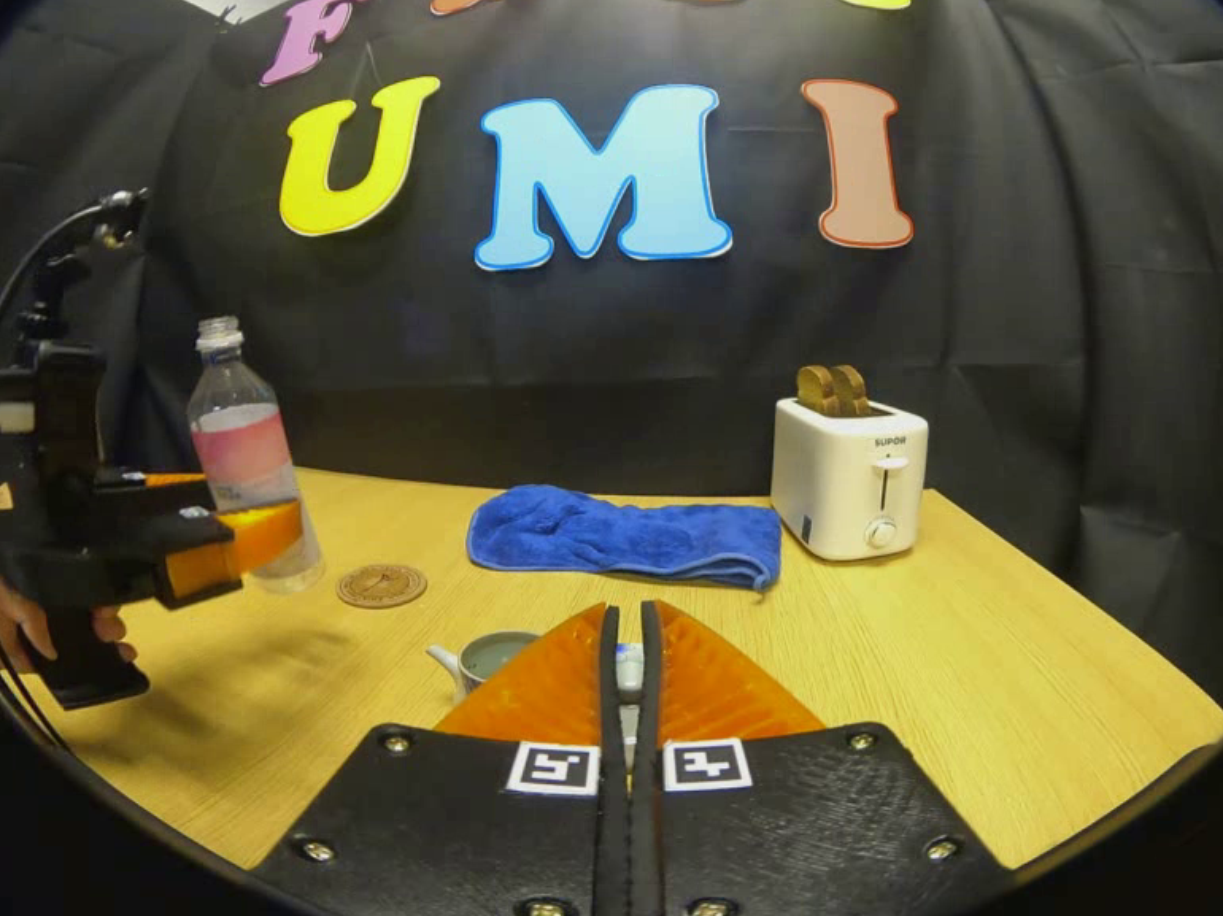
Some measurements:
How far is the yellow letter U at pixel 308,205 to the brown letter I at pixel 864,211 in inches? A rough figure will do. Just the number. 34
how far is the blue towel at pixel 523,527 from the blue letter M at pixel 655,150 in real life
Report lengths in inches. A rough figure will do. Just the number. 22
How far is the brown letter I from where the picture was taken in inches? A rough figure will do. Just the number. 24
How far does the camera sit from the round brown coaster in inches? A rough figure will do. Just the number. 16
